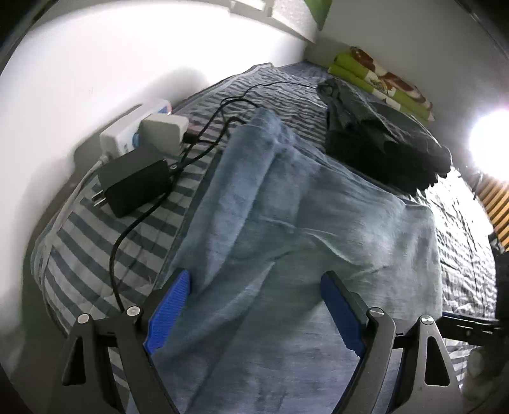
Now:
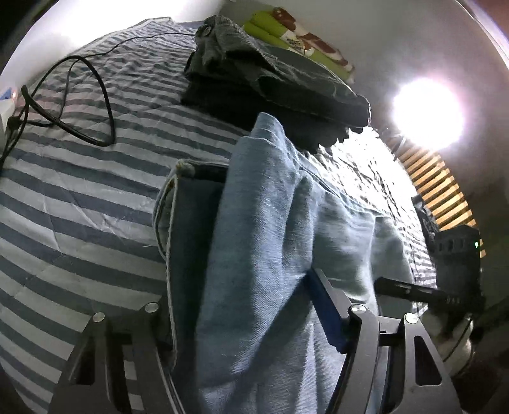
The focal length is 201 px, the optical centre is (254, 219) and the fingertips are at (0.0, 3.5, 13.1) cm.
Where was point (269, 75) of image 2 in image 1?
[389, 139]
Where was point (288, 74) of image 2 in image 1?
[398, 136]
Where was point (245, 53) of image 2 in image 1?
[372, 121]
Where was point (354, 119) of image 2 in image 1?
[440, 168]
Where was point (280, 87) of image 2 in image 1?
[395, 147]
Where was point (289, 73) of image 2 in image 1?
[398, 134]
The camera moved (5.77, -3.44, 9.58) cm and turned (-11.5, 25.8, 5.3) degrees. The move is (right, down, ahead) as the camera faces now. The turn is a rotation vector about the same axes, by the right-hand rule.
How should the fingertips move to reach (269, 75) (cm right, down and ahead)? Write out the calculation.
Match in image 1: (389, 139)
Lens distortion: too large to triangulate
Estimated depth ≈ 17.4 cm
Right of the camera ≈ 1.7 cm
Down from the camera ≈ -15.6 cm
From the fingertips = (right, down, depth) − fingertips = (1.7, -15.6, 17.4) − (0.0, 3.5, 13.1) = (1.7, -19.1, 4.3) cm
If I closed now, would that point be between the fingertips? no
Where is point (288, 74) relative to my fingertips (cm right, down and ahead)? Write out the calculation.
Match in image 1: (398, 136)
Lens distortion: too large to triangulate
Estimated depth ≈ 19.1 cm
Right of the camera ≈ 4.1 cm
Down from the camera ≈ -17.4 cm
From the fingertips = (right, down, depth) − fingertips = (4.1, -17.4, 19.1) − (0.0, 3.5, 13.1) = (4.1, -20.9, 6.0) cm
If I closed now, would that point be between the fingertips? no
